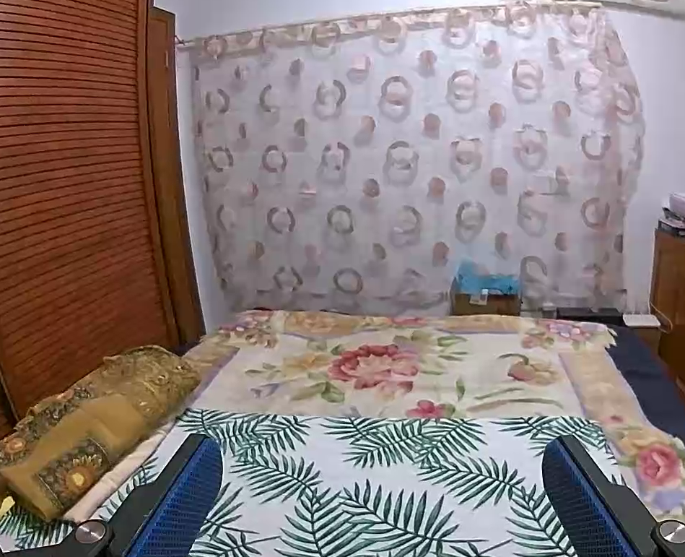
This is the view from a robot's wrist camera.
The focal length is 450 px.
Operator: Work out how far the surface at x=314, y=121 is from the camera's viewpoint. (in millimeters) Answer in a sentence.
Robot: Seen from the camera, the surface at x=314, y=121 lies at a depth of 2111 millimeters.
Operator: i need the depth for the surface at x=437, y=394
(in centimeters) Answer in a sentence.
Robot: From the lens, the surface at x=437, y=394 is about 107.6 centimeters away.
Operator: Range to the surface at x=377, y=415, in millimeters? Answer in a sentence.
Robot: The surface at x=377, y=415 appears at a camera distance of 1008 millimeters.
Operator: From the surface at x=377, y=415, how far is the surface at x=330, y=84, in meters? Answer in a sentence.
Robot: Between the surface at x=377, y=415 and the surface at x=330, y=84, the distance is 1.650 meters.
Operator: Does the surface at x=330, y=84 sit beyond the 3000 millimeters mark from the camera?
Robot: No.
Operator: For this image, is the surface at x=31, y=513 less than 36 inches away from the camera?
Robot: Yes.
